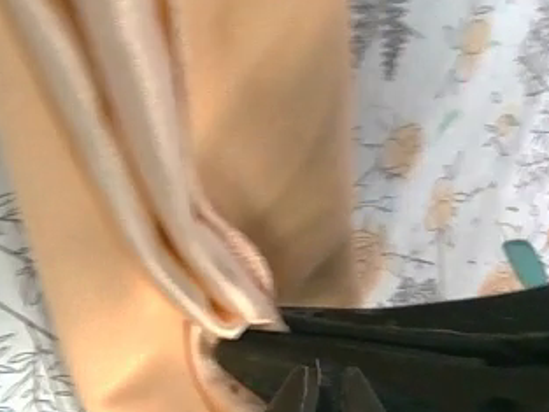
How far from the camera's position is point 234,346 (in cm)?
18.4

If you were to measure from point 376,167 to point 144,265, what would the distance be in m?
0.094

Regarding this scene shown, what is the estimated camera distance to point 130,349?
0.176 metres

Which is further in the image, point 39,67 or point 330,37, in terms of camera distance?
point 330,37

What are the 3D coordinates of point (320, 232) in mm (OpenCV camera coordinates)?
(12, 7, 190)

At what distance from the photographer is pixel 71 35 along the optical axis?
0.427 feet

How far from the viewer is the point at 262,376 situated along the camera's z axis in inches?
7.26

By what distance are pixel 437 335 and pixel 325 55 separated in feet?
0.217

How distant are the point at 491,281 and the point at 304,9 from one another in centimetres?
18.6

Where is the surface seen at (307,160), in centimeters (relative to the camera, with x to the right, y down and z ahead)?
(0.8, -1.0, 17.8)

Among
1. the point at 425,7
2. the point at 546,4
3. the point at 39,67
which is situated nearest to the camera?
the point at 39,67

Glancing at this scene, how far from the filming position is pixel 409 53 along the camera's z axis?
0.221 metres

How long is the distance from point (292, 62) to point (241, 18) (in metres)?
0.016

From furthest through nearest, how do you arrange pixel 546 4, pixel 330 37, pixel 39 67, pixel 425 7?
pixel 546 4, pixel 425 7, pixel 330 37, pixel 39 67

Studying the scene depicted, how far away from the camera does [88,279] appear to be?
163mm

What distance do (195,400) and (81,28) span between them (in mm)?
102

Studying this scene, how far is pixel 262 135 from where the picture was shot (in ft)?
0.552

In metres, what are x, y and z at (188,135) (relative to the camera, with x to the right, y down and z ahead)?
(-0.016, -0.013, 0.144)

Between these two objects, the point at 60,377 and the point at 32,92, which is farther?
the point at 60,377

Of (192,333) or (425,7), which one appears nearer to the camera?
(192,333)

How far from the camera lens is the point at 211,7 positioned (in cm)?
14.6

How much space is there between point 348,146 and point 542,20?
0.400 feet

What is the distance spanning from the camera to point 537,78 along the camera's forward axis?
0.903 ft
